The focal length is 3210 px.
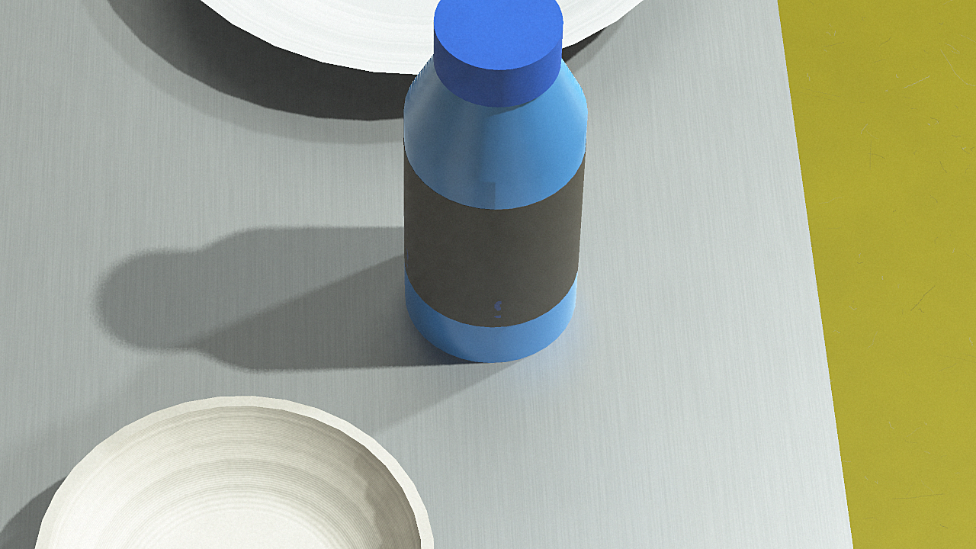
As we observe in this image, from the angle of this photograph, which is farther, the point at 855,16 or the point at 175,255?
the point at 855,16

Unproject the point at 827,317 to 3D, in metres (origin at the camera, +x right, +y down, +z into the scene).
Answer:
(0.151, 0.019, 1.426)

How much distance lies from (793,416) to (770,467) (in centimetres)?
1.7

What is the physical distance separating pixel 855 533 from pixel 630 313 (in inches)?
21.95

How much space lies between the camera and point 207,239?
832mm

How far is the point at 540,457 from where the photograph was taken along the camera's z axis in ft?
2.60

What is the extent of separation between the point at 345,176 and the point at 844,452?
57.7cm

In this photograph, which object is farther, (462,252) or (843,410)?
(843,410)

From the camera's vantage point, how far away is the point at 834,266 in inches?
56.83

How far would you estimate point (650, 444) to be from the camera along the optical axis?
31.29 inches

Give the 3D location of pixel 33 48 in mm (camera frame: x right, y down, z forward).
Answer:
(-123, -61, 872)

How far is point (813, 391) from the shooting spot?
80.6cm

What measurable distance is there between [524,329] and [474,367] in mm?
18

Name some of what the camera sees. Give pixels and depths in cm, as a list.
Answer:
- bottle (493, 181): 75.3 cm

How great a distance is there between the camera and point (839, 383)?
55.26 inches

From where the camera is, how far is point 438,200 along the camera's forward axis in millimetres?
765

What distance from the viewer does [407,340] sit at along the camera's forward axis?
0.81m

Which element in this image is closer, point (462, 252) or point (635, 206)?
point (462, 252)
